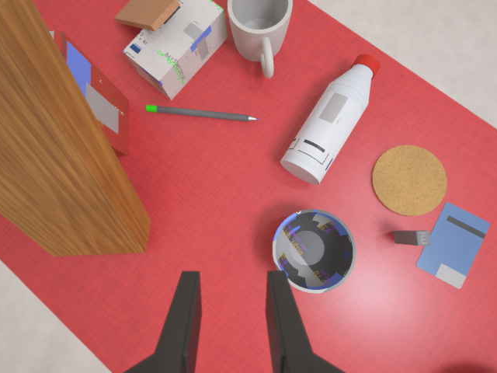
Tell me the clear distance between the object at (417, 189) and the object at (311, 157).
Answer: 5 cm
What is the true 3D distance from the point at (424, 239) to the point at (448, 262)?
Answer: 8 cm
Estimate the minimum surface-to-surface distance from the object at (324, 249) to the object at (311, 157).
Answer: 3 cm
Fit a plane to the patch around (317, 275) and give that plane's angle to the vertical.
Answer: 38 degrees
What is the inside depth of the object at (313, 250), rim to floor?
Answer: 4 cm
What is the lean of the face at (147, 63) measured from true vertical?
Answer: 90 degrees
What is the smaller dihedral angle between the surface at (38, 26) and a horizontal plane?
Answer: 90 degrees
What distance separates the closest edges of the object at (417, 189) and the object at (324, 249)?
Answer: 7 cm
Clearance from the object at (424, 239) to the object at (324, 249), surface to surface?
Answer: 6 cm
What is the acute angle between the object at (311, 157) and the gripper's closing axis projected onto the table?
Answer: 57 degrees
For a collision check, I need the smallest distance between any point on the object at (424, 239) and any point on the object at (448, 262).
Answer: 2 cm
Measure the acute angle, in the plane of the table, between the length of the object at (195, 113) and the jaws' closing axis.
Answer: 8 degrees
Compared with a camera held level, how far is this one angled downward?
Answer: 82 degrees
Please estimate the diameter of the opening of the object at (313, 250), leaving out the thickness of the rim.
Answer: 8 cm
